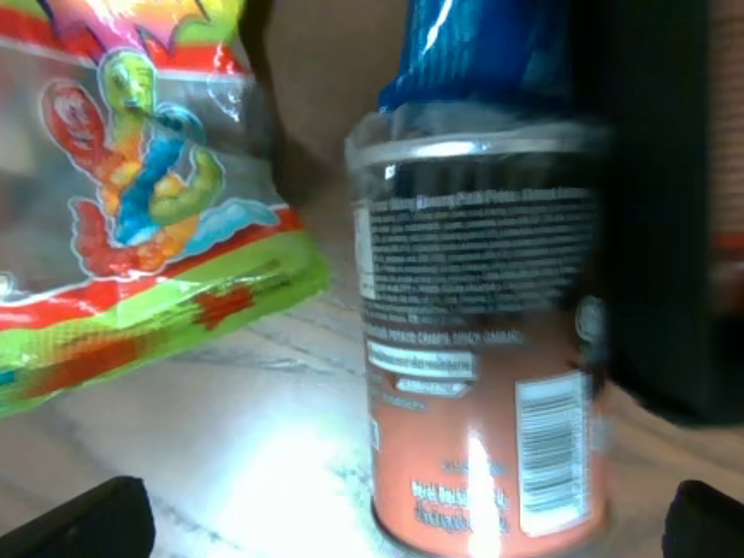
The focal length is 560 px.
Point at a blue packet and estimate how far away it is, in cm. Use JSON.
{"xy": [486, 50], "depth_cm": 15.1}
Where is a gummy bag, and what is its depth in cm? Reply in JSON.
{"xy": [95, 240], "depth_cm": 13.9}
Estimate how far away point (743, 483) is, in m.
0.203
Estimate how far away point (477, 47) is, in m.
0.150
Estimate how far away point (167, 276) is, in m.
0.136
